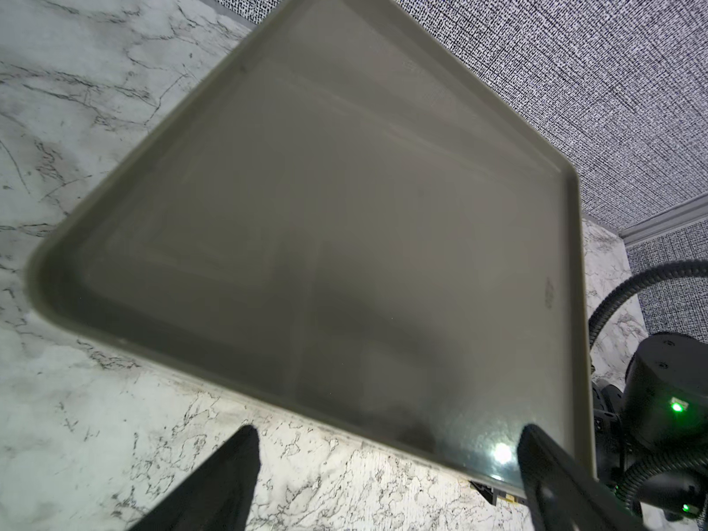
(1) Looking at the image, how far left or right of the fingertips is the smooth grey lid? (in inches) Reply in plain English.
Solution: Seen from the wrist camera, the smooth grey lid is offset from the fingertips by 0.8 inches to the left.
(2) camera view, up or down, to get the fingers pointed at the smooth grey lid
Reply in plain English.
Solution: To point right at the smooth grey lid, the image-frame shift for the gripper is up.
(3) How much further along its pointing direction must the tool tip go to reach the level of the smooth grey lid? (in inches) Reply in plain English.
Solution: Projected onto the approach axis, the distance from the fingertips to the smooth grey lid comes to 1.7 inches.
